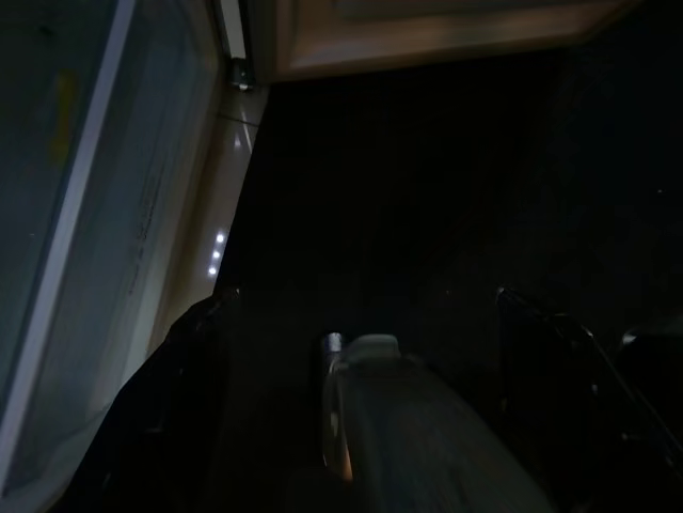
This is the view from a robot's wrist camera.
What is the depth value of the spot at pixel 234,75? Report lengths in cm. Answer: 63.2
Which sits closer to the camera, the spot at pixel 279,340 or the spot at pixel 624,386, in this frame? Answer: spot at pixel 624,386
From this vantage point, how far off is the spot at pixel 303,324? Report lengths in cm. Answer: 63.5
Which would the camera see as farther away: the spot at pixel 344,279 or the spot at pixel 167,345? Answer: spot at pixel 344,279
